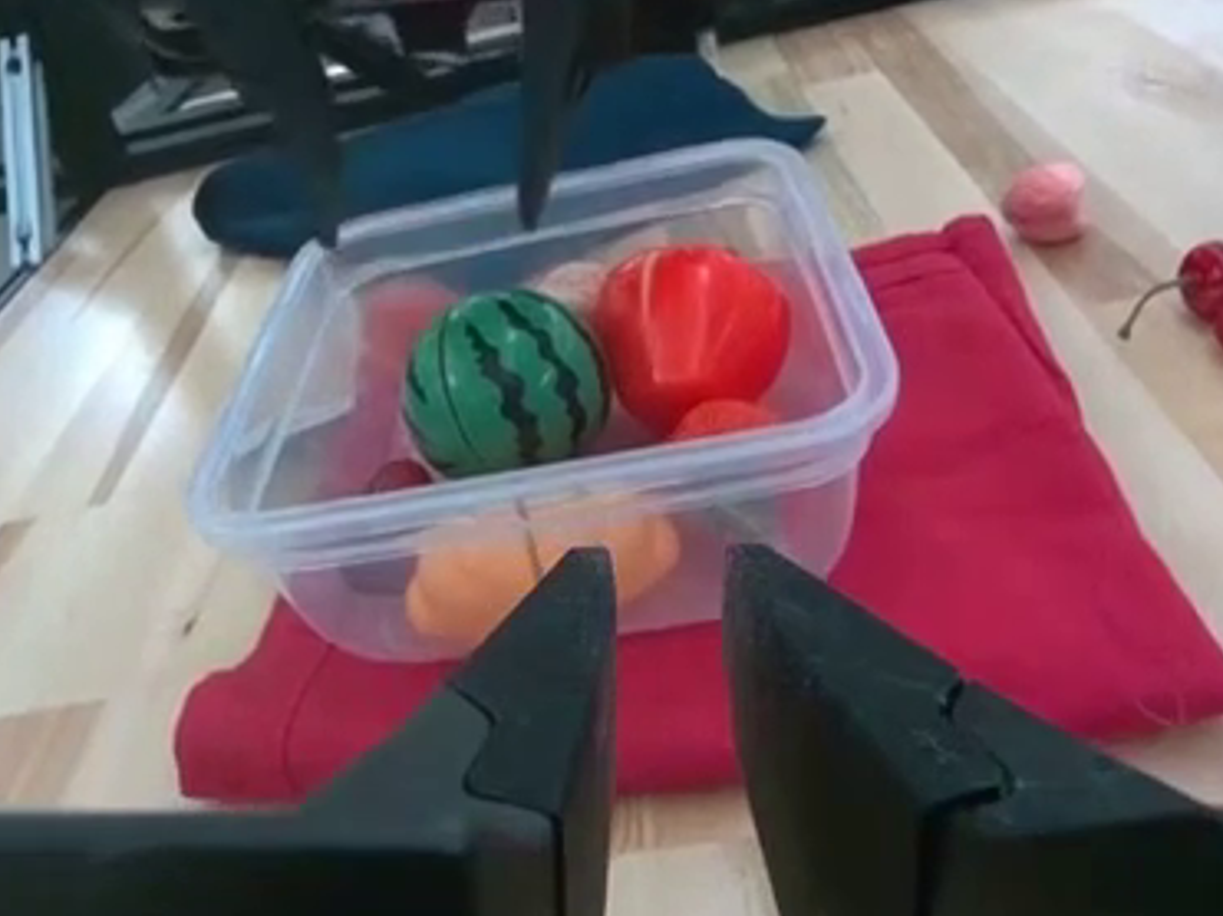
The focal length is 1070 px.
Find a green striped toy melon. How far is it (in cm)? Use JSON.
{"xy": [509, 377], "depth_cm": 29.8}
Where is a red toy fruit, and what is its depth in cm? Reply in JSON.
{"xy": [690, 311], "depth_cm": 31.4}
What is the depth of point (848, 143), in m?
0.510
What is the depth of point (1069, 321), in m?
0.355
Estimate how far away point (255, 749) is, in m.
0.256
